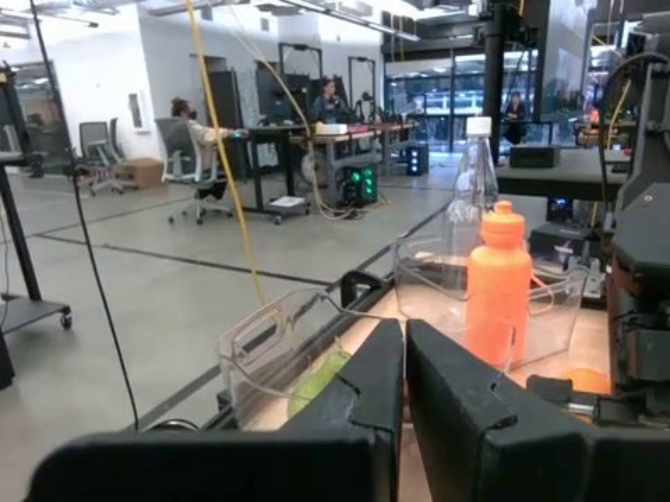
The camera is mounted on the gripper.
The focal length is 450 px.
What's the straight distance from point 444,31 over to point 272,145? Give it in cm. About 249.9 centimetres, straight-line.
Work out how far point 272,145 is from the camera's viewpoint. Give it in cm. Roughly 518.5 centimetres from the viewpoint.
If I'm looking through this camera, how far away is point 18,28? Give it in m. I'd estimate 5.241 metres.
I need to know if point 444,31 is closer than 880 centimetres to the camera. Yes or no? Yes
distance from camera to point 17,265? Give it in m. The depth is 3.314 metres.
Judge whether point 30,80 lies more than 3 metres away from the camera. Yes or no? Yes
